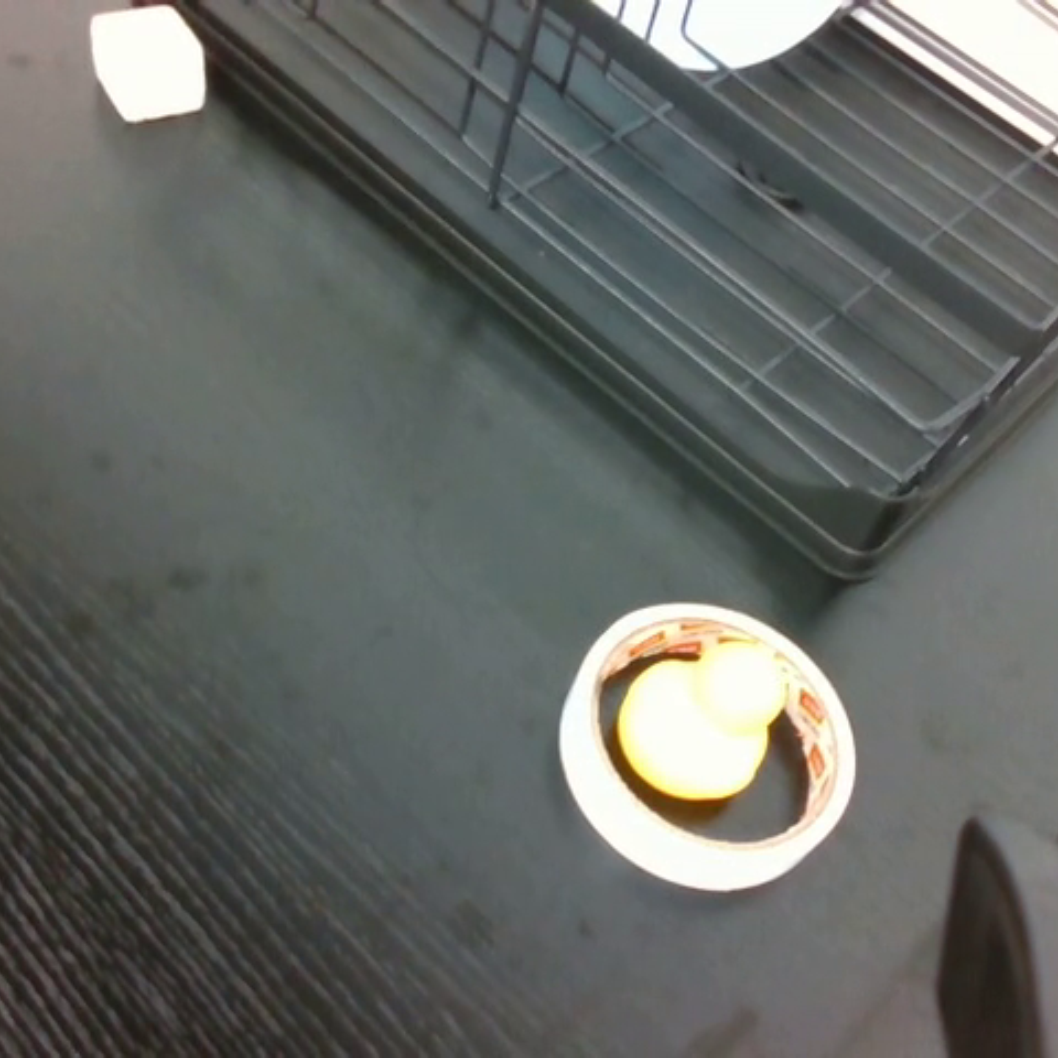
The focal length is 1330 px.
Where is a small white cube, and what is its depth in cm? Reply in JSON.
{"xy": [148, 60], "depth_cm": 54.2}
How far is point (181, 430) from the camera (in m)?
0.461
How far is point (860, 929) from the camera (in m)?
0.410
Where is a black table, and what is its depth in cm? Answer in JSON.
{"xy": [153, 660], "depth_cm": 41.0}
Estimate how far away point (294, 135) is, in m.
0.558
